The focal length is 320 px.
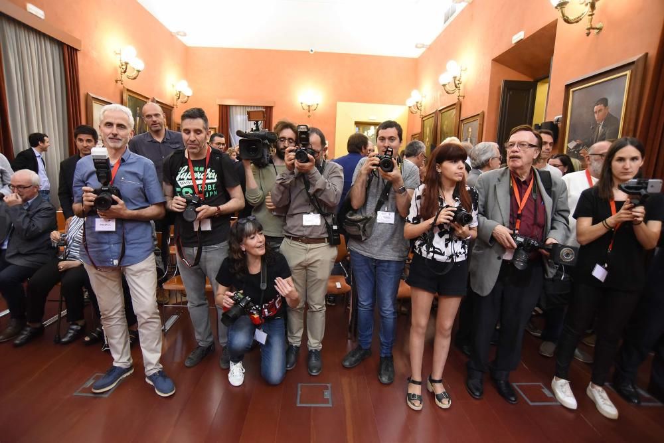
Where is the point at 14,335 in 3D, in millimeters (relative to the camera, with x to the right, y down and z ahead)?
(-2541, 908, 2580)

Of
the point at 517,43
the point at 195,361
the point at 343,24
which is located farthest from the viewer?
the point at 343,24

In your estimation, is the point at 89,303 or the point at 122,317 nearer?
the point at 122,317

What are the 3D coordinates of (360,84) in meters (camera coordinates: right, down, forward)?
(0.84, -4.08, 9.63)

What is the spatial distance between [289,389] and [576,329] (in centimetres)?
184

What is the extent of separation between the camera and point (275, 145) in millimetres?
2357

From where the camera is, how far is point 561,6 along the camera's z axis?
325 cm

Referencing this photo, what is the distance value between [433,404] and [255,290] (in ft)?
4.29

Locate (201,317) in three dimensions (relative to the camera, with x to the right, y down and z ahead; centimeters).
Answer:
(-92, 67, 228)

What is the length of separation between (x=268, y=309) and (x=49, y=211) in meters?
2.14

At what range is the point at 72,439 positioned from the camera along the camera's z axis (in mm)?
1653

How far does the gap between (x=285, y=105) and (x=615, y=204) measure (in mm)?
8983

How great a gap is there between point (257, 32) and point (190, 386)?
9.64 m

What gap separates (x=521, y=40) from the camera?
4762 millimetres

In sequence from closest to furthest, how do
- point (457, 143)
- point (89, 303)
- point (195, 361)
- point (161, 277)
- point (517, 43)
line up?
1. point (457, 143)
2. point (195, 361)
3. point (161, 277)
4. point (89, 303)
5. point (517, 43)

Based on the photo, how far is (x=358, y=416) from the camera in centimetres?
187

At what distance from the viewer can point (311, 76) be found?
31.3 feet

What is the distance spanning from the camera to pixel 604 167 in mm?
1842

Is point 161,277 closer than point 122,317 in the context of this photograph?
No

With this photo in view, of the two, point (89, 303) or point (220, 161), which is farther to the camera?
point (89, 303)

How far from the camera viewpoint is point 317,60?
9508mm

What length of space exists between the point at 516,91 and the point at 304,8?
655 cm

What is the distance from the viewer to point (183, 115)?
6.38 feet
